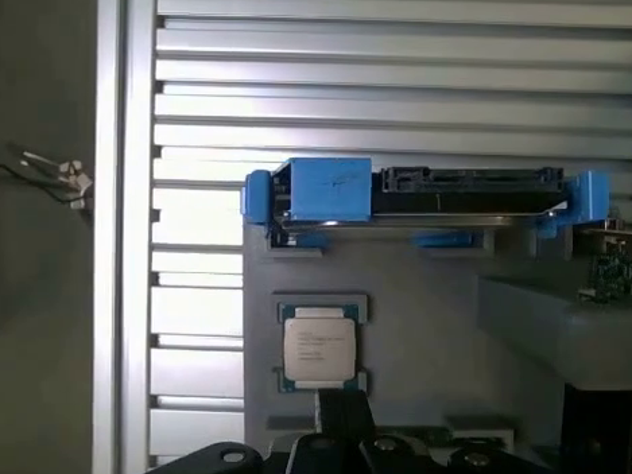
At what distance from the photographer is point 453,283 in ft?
1.075

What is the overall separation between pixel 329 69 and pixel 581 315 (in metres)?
0.212

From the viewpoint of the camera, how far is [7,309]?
114.1cm

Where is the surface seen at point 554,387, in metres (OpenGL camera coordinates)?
(0.147, -0.093, -0.328)

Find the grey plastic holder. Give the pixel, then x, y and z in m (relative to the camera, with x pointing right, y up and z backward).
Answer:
(431, 366), at (0.072, -0.081, -0.328)

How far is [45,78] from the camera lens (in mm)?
1121

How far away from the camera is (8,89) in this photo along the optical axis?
112.2cm

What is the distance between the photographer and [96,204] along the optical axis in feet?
1.080

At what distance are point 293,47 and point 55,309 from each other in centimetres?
101.9

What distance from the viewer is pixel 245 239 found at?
1.074 feet

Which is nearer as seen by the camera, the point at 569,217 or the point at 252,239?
the point at 569,217

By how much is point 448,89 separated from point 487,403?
197 mm

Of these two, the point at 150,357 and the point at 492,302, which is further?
the point at 150,357

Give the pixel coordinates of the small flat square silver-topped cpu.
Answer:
(320,346)

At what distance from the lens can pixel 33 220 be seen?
1.138m

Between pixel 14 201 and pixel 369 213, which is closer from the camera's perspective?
pixel 369 213

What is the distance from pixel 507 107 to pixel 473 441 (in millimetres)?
204

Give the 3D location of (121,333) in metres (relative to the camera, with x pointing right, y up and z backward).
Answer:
(-0.126, -0.062, -0.336)

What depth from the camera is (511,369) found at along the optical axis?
0.328m
